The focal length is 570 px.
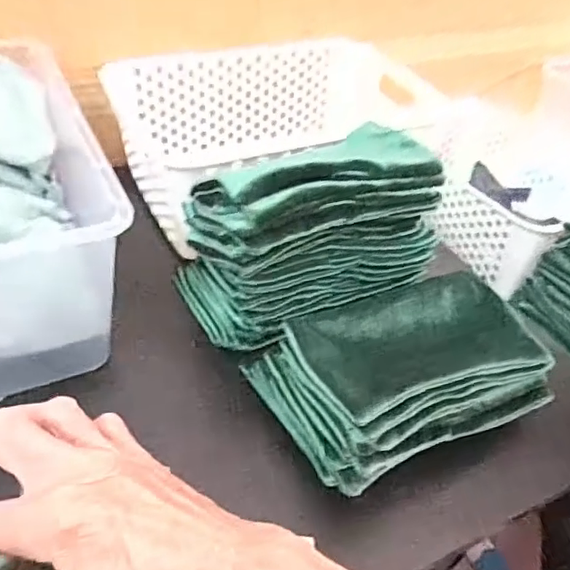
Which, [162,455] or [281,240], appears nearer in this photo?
[281,240]

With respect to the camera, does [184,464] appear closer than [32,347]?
No

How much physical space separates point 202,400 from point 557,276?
386 mm

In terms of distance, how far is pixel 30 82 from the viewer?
1.583 ft

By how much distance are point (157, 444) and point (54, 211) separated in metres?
0.280

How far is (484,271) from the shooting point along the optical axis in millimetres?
651

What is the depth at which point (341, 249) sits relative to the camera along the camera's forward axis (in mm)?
439

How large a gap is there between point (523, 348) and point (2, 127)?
423mm

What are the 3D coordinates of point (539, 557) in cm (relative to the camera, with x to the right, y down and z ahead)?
(36.5, 39.1, 82.3)

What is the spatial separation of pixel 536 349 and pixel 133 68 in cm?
45.5

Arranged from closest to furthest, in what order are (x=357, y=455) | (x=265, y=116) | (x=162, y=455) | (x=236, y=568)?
1. (x=236, y=568)
2. (x=357, y=455)
3. (x=162, y=455)
4. (x=265, y=116)

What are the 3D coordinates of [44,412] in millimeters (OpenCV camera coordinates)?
(-112, 59, 268)

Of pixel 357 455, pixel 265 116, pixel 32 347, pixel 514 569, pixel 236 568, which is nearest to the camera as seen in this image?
pixel 236 568

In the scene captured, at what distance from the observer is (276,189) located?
1.233 feet

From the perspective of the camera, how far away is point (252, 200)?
37.1 cm

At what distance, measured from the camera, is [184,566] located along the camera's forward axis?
0.726 feet

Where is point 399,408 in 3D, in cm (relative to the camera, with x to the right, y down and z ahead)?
(6.8, 7.3, 33.9)

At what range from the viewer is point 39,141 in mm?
461

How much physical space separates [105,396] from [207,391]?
0.341 ft

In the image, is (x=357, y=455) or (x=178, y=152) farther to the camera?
(x=178, y=152)

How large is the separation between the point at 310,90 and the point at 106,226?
0.432 metres

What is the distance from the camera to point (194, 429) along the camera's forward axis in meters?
0.605

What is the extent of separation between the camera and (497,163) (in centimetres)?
95.7
